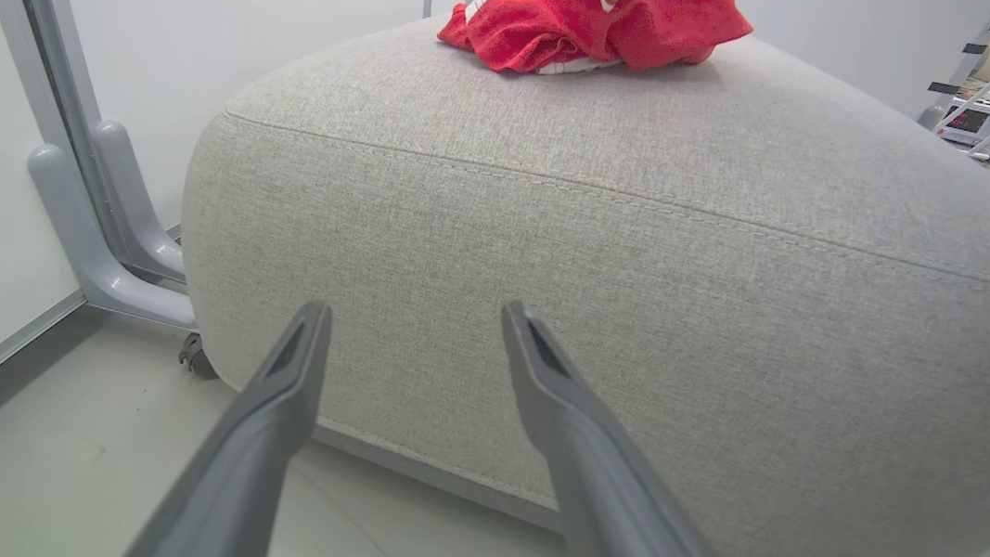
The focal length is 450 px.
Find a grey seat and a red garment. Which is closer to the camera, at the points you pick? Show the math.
Grey seat: at (757, 244), depth ≈ 20.4 cm
Red garment: at (675, 17), depth ≈ 26.4 cm
Comparison: 20.4 < 26.4
Closer: grey seat
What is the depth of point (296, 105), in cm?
27.8
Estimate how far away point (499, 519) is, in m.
0.424
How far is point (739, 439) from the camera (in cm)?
23.0
